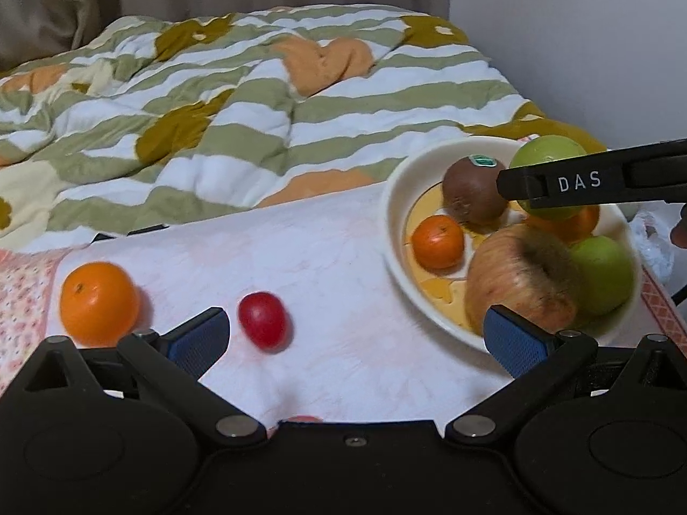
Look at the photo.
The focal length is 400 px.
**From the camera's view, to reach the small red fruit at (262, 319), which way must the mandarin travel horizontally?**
left

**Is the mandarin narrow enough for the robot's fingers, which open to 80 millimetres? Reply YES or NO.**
YES

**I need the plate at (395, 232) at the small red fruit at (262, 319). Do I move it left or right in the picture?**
left

